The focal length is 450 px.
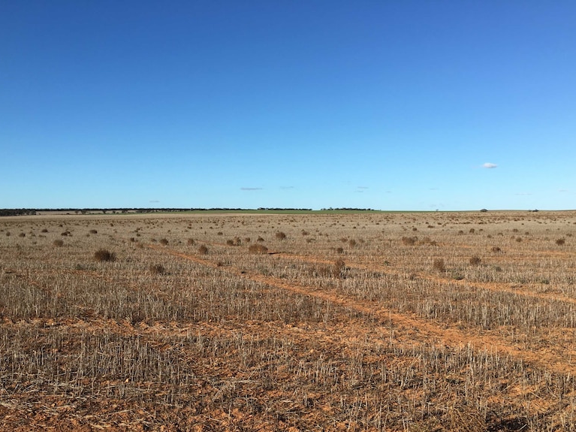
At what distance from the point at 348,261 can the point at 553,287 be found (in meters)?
9.88

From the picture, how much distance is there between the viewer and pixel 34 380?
6630mm

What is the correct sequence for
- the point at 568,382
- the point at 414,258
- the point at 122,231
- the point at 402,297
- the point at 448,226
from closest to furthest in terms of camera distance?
the point at 568,382 → the point at 402,297 → the point at 414,258 → the point at 122,231 → the point at 448,226

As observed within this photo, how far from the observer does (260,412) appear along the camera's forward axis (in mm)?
5818

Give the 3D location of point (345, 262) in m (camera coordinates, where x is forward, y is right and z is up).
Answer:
(21.92, 2.83, -2.28)

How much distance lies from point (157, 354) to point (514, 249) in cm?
2554

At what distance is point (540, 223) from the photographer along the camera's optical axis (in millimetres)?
66150

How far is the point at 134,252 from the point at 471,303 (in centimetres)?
1965

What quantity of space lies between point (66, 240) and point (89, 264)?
1689cm

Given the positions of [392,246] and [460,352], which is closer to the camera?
[460,352]

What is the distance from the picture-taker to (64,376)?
6.86 m

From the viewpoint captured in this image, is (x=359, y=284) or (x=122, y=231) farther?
(x=122, y=231)

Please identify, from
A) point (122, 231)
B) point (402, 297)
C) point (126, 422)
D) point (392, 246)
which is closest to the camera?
point (126, 422)

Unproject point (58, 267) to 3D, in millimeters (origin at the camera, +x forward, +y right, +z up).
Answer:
(19012, -9690, -2161)

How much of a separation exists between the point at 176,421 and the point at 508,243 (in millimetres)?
31251

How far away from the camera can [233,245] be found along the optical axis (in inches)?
1239

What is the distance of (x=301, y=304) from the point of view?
1187 cm

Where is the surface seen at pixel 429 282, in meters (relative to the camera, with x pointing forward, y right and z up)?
(15.50, 4.92, -2.29)

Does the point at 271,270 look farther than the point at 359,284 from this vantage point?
Yes

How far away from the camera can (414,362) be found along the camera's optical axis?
298 inches

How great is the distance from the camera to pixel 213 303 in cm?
1227

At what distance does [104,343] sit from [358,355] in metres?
4.77

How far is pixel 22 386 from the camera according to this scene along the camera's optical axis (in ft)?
21.3
